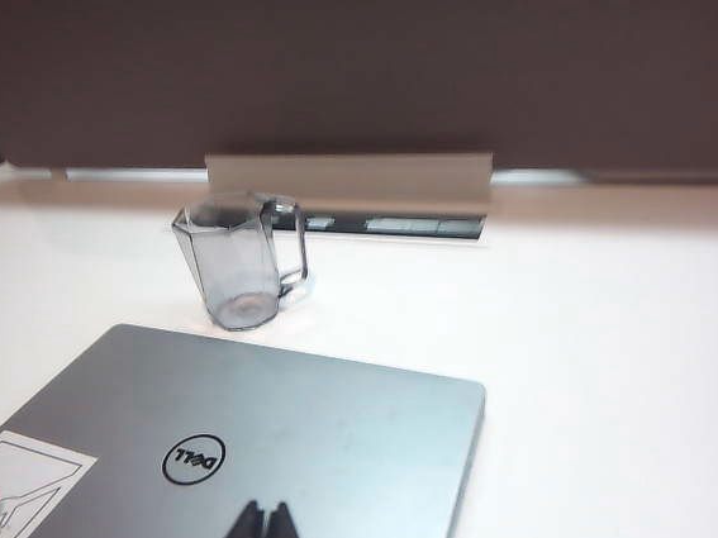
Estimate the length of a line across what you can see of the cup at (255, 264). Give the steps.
Actual size ≈ 11.5 cm
Endpoints: (225, 194), (276, 312)
Size in the image = sqrt((276 - 225)^2 + (312 - 194)^2) = 129 px
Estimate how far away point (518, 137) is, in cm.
63.5
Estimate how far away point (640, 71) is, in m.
0.557
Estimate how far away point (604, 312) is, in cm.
46.1
